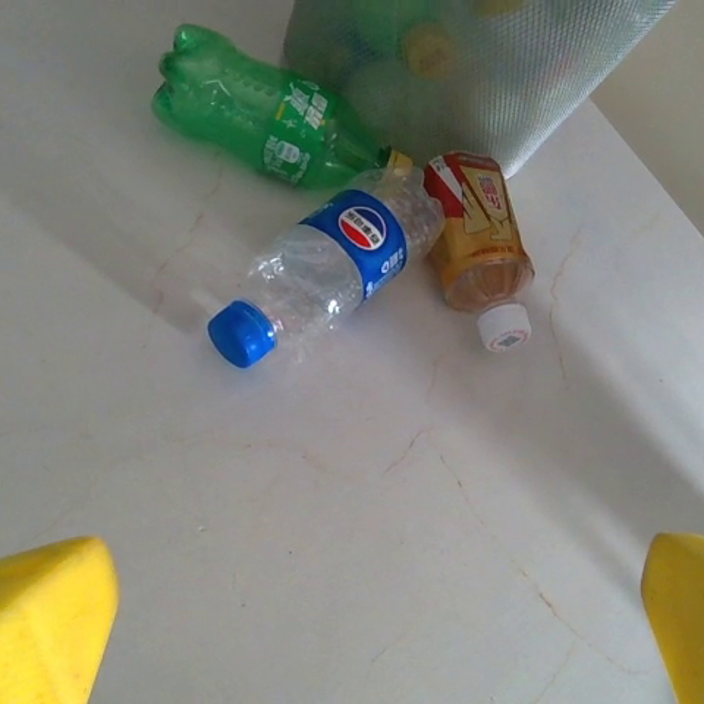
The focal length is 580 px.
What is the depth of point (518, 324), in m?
0.341
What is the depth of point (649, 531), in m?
0.356
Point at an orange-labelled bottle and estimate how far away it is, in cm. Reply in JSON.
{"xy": [478, 242], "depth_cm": 35.0}
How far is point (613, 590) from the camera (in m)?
0.322
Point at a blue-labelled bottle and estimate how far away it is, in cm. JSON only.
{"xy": [324, 270], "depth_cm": 29.0}
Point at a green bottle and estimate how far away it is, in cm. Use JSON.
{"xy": [266, 109], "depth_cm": 33.1}
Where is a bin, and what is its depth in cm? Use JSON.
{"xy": [486, 75], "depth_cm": 34.8}
